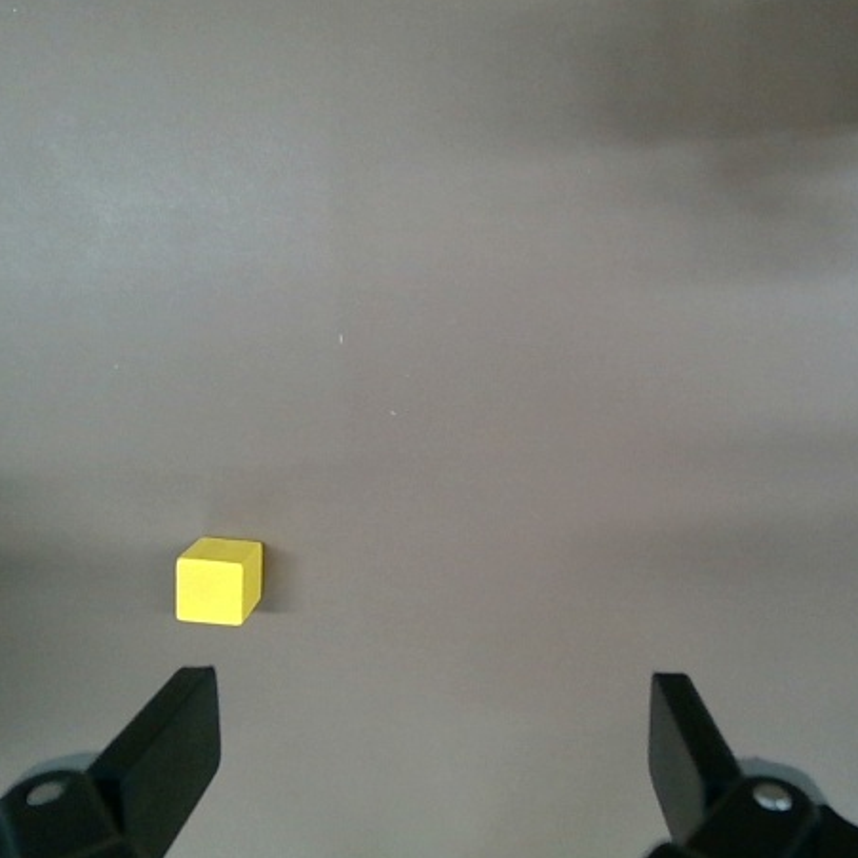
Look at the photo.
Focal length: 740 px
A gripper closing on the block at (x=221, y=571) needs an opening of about 62 mm.
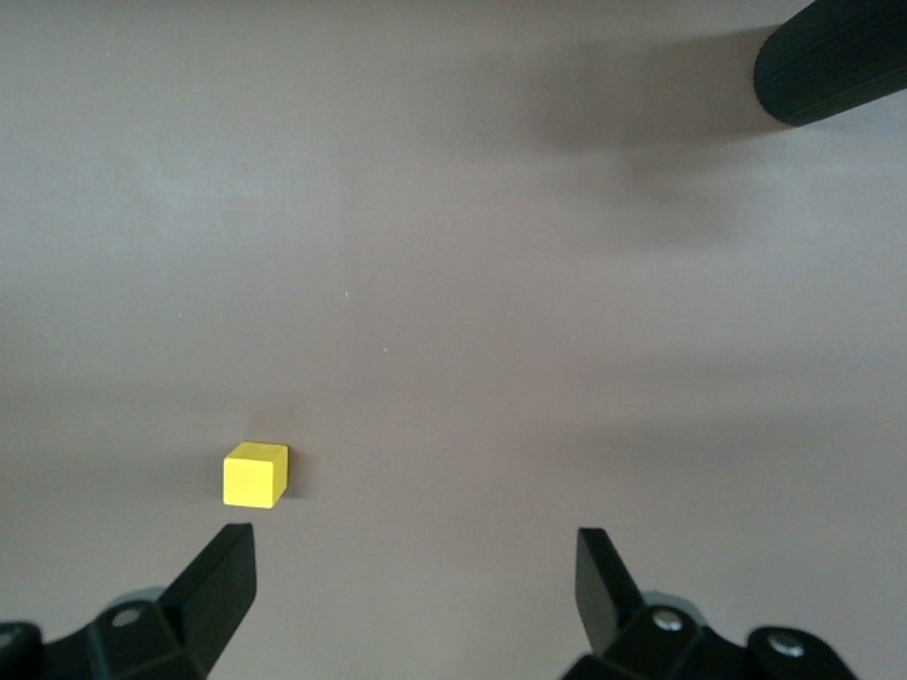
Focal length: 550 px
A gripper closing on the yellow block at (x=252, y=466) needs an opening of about 59 mm.
